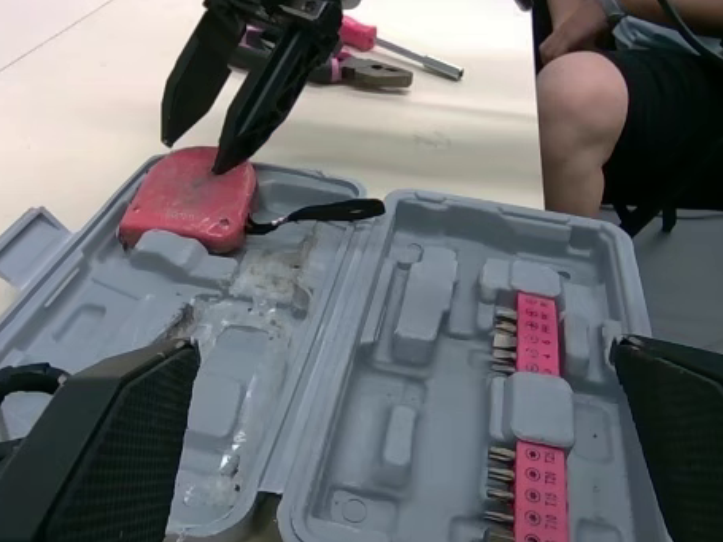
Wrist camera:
The point at <29, 61> or the point at <391, 356>, farther from camera?
A. the point at <391, 356>
B. the point at <29, 61>

B

The point at <3, 48> or the point at <583, 464>, farther from camera?
A. the point at <583, 464>
B. the point at <3, 48>

B

The point at <191, 177> or the point at <642, 439>, farther from camera?
A. the point at <642, 439>
B. the point at <191, 177>

B

Measure the straight-line distance from the point at <642, 439> to the point at <391, 356>.
A. 153 millimetres
B. 282 millimetres
C. 520 millimetres

A

What's the 3D distance the point at <29, 61> to the point at <3, 48>?
A. 16 millimetres
B. 38 millimetres
C. 25 millimetres
D. 58 millimetres

B

What is the distance between the camera and the point at <601, 426>?
A. 969 millimetres
B. 464 millimetres
C. 2023 millimetres
D. 222 millimetres

D

The point at <601, 426> from the point at <191, 177>, distance?
A. 217 millimetres
B. 117 millimetres

A

